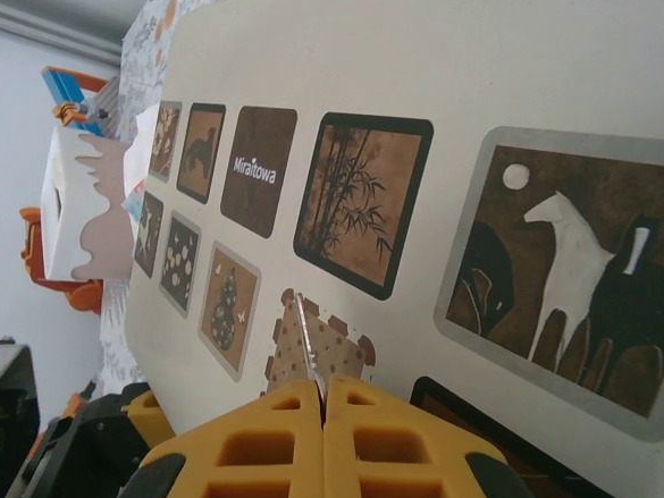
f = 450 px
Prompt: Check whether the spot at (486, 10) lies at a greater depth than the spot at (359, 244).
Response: no

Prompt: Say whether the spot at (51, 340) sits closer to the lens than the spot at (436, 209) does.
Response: no

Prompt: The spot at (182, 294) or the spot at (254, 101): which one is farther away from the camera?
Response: the spot at (182, 294)

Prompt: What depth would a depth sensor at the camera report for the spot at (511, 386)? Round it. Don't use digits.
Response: eight centimetres

